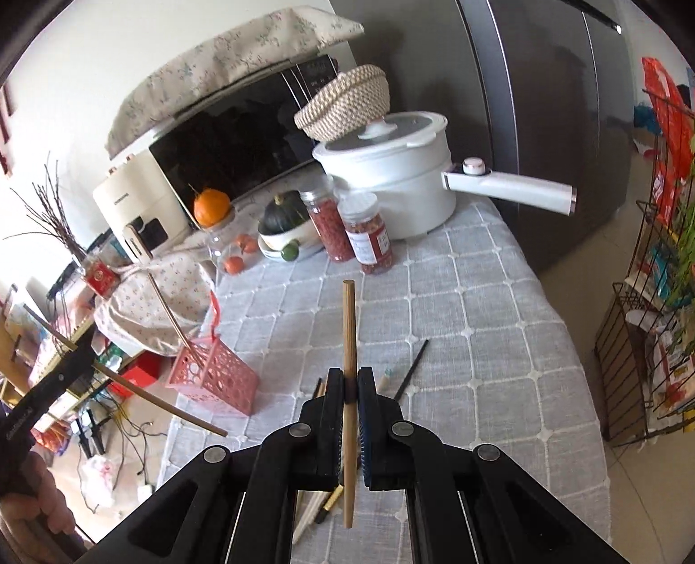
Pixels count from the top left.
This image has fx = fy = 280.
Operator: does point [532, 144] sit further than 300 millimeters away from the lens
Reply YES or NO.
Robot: YES
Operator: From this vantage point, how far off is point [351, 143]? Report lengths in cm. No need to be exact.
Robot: About 41 centimeters from the camera.
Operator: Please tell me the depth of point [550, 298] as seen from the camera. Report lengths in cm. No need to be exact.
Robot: Roughly 61 centimeters from the viewpoint.
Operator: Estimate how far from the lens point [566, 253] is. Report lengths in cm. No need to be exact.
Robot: Approximately 66 centimeters.
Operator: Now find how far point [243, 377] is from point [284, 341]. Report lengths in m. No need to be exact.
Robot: Straight line: 0.09 meters.
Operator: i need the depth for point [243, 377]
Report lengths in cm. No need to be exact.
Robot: Approximately 34 centimeters.
